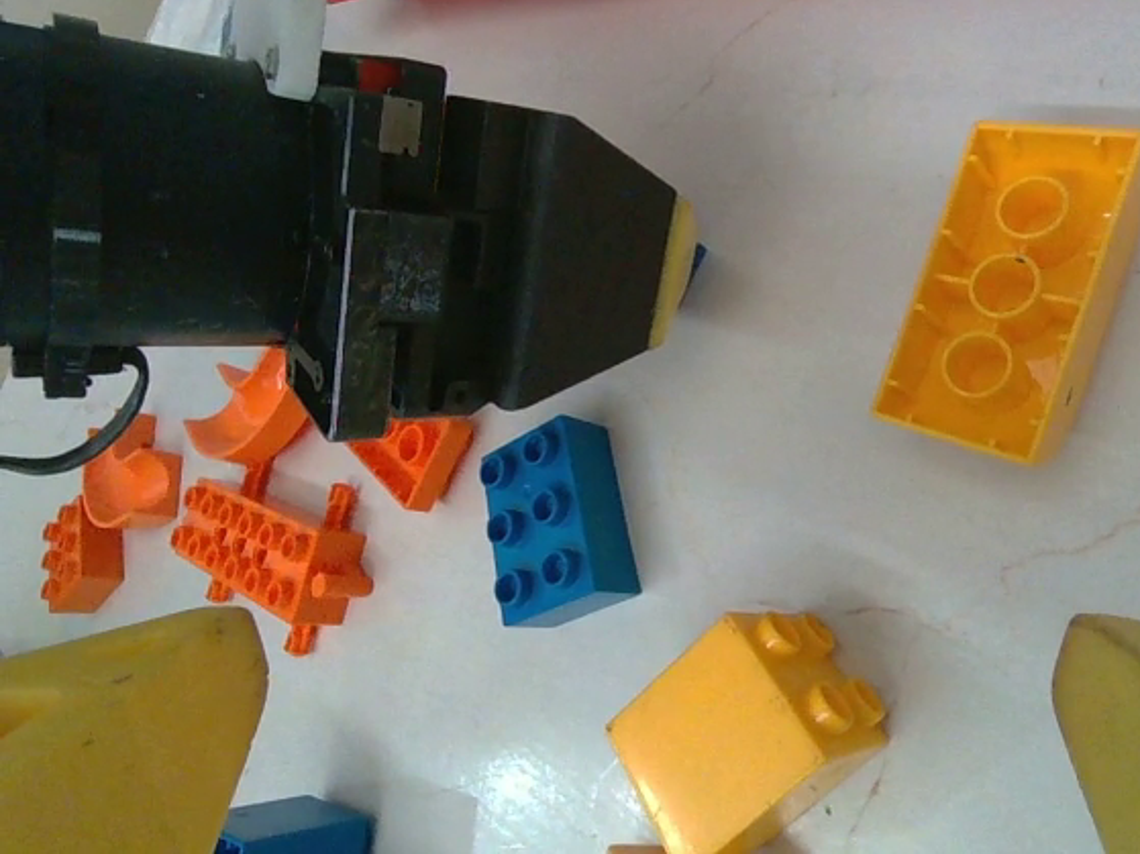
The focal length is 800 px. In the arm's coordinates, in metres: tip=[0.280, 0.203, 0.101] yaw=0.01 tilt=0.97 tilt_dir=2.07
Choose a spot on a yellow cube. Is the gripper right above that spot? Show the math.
Yellow cube: pixel (745, 734)
Going straight down, the gripper lands at: (911, 653)
Gap right in the picture ≈ -0.022 m
Gap up in the picture ≈ -0.015 m
Picture right, in the arm's axes = (cos(yaw), sin(yaw)) = (cos(0.01), sin(0.01)) = (1.000, 0.010)
Picture up, in the arm's axes = (-sin(yaw), cos(yaw)) = (-0.010, 1.000)
Move = gap right × picture right + gap up × picture up = -0.022 × (1.000, 0.010) + (-0.015) × (-0.010, 1.000) = (-0.022, -0.015) m
Goal = tip + move = (0.280, 0.203) + (-0.022, -0.015) = (0.258, 0.188) m
Distance to move = √((-0.022)² + (-0.015)²) = 0.027 m
Lined up (within 0.02 m)? 0.027 ≥ 0.02, so no
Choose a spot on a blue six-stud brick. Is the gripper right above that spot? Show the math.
Blue six-stud brick: pixel (555, 518)
Going straight down, the gripper lands at: (911, 653)
Gap right in the picture ≈ -0.079 m
Gap up in the picture ≈ 0.032 m
Picture right, in the arm's axes = (cos(yaw), sin(yaw)) = (cos(0.01), sin(0.01)) = (1.000, 0.010)
Picture up, in the arm's axes = (-sin(yaw), cos(yaw)) = (-0.010, 1.000)
Move = gap right × picture right + gap up × picture up = -0.079 × (1.000, 0.010) + 0.032 × (-0.010, 1.000) = (-0.079, 0.031) m
Goal = tip + move = (0.280, 0.203) + (-0.079, 0.031) = (0.201, 0.234) m
Distance to move = √((-0.079)² + 0.031²) = 0.085 m
Lined up (within 0.02 m)? 0.085 ≥ 0.02, so no
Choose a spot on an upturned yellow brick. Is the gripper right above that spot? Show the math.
Upturned yellow brick: pixel (1014, 290)
Going straight down, the gripper lands at: (911, 653)
Gap right in the picture ≈ 0.034 m
Gap up in the picture ≈ 0.066 m
Picture right, in the arm's axes = (cos(yaw), sin(yaw)) = (cos(0.01), sin(0.01)) = (1.000, 0.010)
Picture up, in the arm's axes = (-sin(yaw), cos(yaw)) = (-0.010, 1.000)
Move = gap right × picture right + gap up × picture up = 0.034 × (1.000, 0.010) + 0.066 × (-0.010, 1.000) = (0.033, 0.066) m
Goal = tip + move = (0.280, 0.203) + (0.033, 0.066) = (0.313, 0.269) m
Distance to move = √(0.033² + 0.066²) = 0.074 m
Lined up (within 0.02 m)? 0.074 ≥ 0.02, so no
